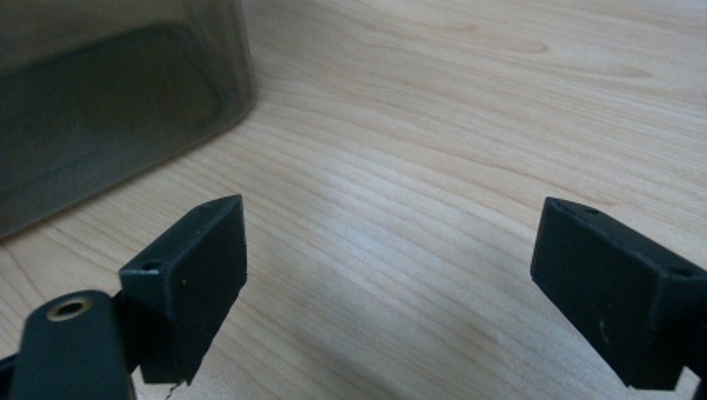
distance from camera to point [172, 319] (metres)? Round it. Leave out the unit.
0.06
Depth of point [119, 122] from the viewer (metres)? Round it. Leave out the unit.
0.13
How far is it from point [359, 360] over to point [32, 90] (metres)? Round it. Leave out the unit.
0.13
Checking: how far is point [32, 90] from my camera right now (metres)? Round it. Leave out the unit.
0.11
